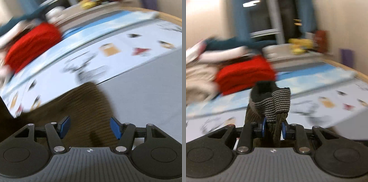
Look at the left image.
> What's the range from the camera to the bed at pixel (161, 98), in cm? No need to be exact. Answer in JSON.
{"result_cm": 22}
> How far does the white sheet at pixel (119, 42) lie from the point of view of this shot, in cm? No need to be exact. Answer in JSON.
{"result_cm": 46}
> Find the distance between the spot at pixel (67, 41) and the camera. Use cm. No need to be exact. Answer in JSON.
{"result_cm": 73}
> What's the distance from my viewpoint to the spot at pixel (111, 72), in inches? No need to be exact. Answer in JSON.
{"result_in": 14}
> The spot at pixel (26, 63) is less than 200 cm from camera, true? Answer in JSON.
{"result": true}
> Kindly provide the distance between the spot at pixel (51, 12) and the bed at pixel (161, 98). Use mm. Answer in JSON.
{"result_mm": 1468}
